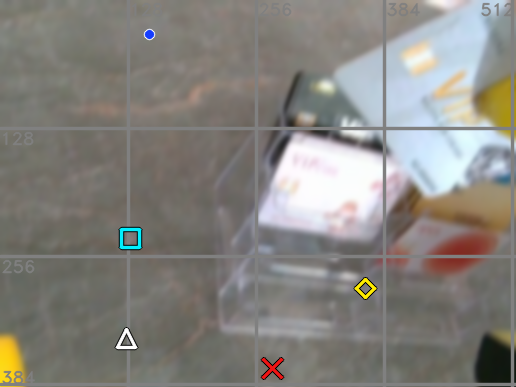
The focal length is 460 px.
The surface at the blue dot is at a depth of thirty-eight centimetres.
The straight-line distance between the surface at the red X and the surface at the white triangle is nine centimetres.
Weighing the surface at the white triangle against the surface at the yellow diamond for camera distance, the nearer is the surface at the white triangle.
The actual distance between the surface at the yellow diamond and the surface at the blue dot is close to twenty-six centimetres.
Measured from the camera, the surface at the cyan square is twenty-eight centimetres away.
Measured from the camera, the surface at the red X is twenty-eight centimetres away.
